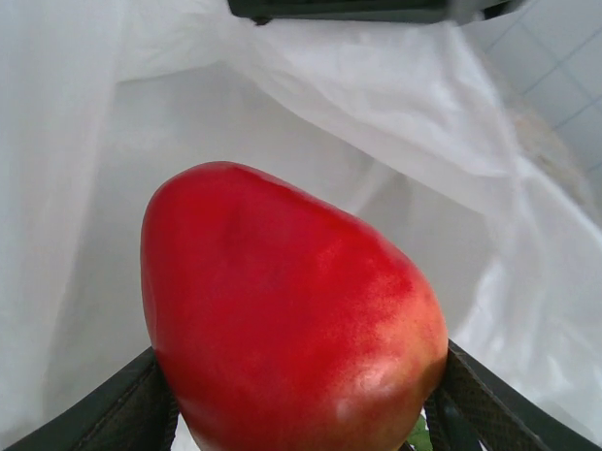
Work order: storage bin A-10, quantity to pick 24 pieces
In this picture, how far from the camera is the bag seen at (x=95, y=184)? 8.9in
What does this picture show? A shiny red, rounded object that looks like a fruit or vegetable is held up close to the camera by a dark gripper, with thin white plastic-like material behind it.
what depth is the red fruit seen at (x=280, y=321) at 2.9in
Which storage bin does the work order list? Bin A-10
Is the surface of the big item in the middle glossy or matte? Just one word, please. Glossy
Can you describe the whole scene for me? A glossy red item, possibly a fruit or vegetable, fills the middle of the view between dark gripper fingers at the bottom. Behind it is translucent white material that looks like the inside of a plastic bag. Pale tiles are visible in the upper right corner, and a bit of green peeks out near the bottom.
